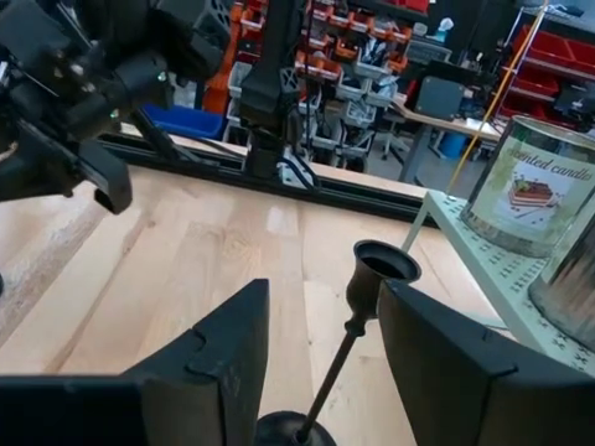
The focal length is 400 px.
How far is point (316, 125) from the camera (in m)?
2.207
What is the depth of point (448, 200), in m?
0.369
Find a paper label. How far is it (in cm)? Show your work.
Position in the image: (538, 186)
Edges: (517, 236), (555, 153)
Size in the image = sqrt((555 - 517)**2 + (236 - 153)**2) = 91 px
Actual size ~ 6.3 cm
Depth = focal length * actual size / size in the image = 400 * 6.3 / 91 = 27.7 cm
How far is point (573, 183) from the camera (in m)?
0.273
